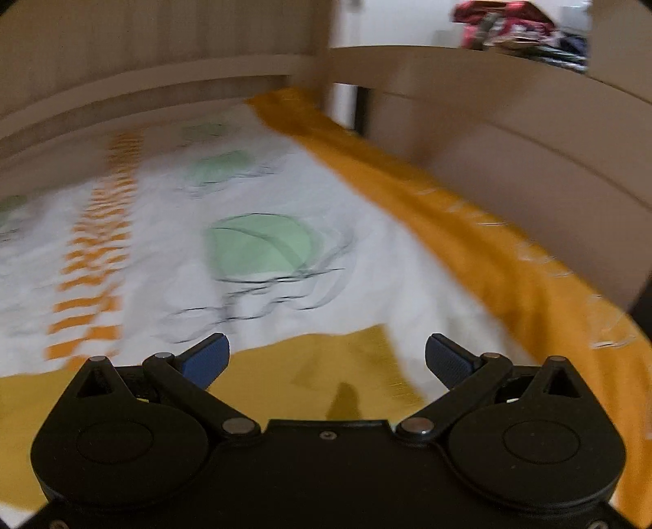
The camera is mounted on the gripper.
**Question:** Is pixel <102, 284> more in the foreground than pixel <506, 107>? Answer in JSON.
**Answer:** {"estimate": true}

**Question:** From the viewpoint of this shot, is pixel <469, 141> under 64 cm away? Answer in JSON.
**Answer:** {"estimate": true}

**Question:** Which would the camera see as farther away: pixel <479, 94> or pixel <177, 301>? Answer in JSON.
**Answer:** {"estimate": "pixel <479, 94>"}

